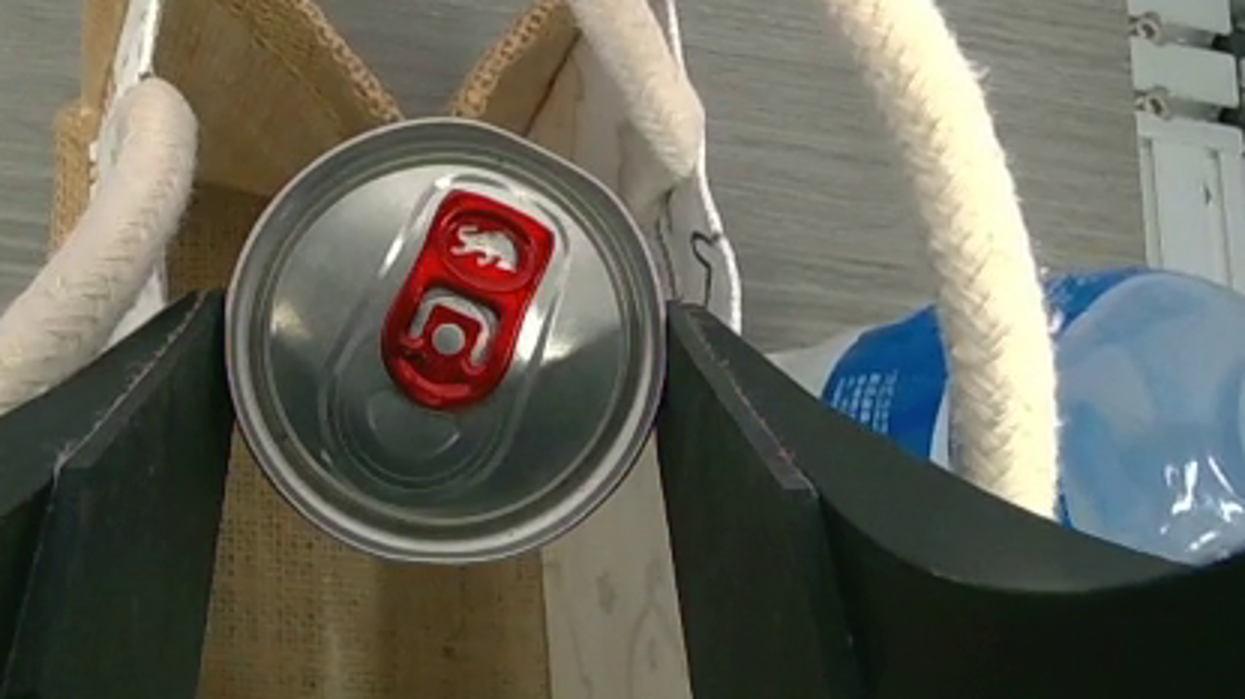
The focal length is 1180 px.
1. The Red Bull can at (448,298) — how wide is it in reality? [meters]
~0.049 m
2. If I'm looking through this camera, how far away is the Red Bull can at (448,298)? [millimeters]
~134 mm
